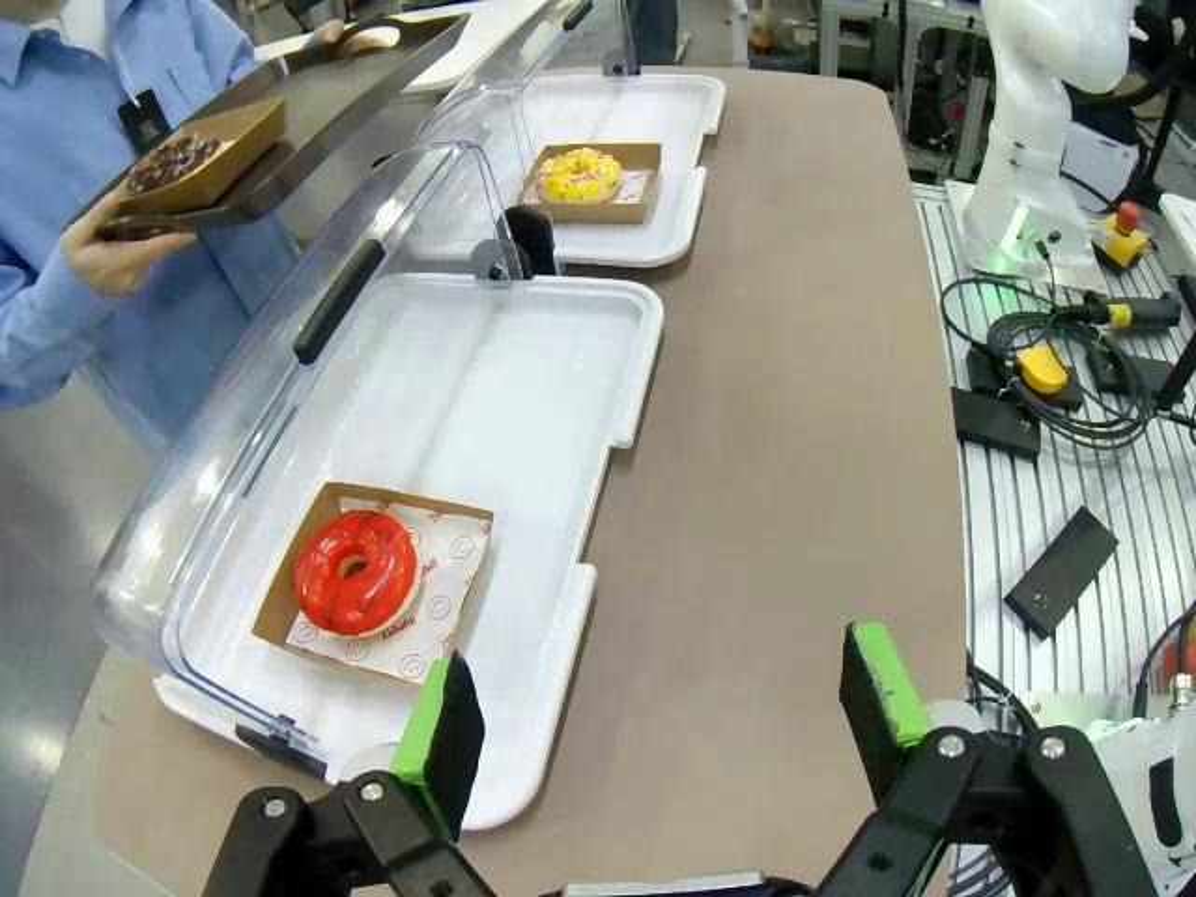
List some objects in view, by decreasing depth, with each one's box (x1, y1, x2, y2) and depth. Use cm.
white plastic tray: [420, 73, 725, 267]; 82.7 cm
brown cardboard box: [523, 142, 662, 224]; 73.9 cm
yellow frosted donut: [538, 148, 622, 204]; 69.6 cm
white plastic tray: [183, 275, 663, 830]; 54.7 cm
clear plastic lid: [415, 0, 639, 207]; 52.0 cm
red frosted donut: [293, 510, 420, 635]; 43.3 cm
brown cardboard box: [252, 482, 493, 684]; 42.6 cm
clear plastic lid: [93, 142, 521, 736]; 28.2 cm

